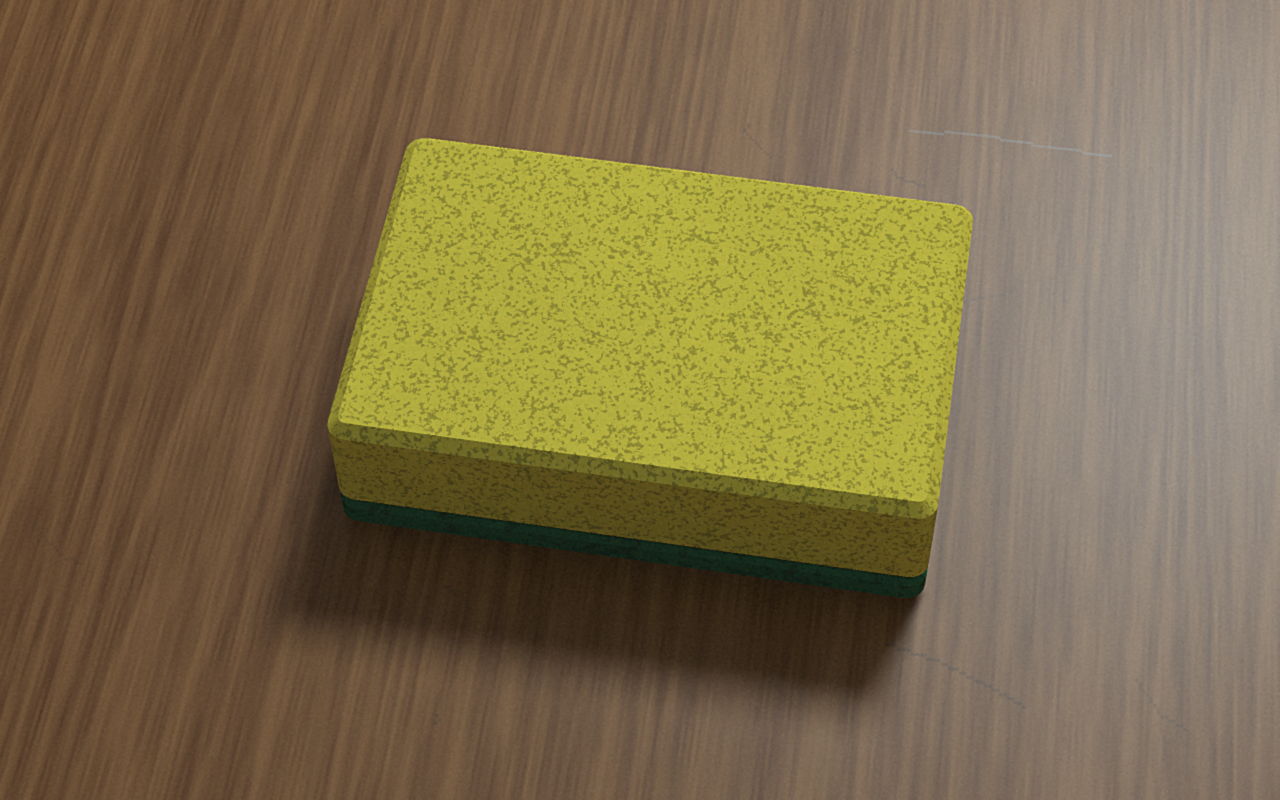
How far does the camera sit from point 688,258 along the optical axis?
451 millimetres

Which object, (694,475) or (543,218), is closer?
(694,475)

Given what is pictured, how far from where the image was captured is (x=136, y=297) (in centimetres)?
48.3

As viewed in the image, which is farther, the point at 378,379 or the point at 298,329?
the point at 298,329

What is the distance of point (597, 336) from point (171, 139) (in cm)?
11.2

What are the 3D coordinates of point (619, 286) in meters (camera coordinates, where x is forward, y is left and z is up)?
(0.448, 0.004, 0.020)

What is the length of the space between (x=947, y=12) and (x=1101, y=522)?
0.122m

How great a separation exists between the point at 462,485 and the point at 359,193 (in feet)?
0.273

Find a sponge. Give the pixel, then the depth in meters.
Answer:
(656, 366), 0.438 meters

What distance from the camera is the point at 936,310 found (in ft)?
1.457

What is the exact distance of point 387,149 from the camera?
1.649 ft

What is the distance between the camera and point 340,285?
1.588 feet

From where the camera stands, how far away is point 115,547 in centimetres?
45.2

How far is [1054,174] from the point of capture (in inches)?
19.61

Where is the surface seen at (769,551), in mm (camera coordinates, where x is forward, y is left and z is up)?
(439, -22, -26)

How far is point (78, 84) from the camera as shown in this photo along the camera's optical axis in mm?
513

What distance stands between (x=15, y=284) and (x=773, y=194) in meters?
0.143

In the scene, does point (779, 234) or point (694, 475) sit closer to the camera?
point (694, 475)
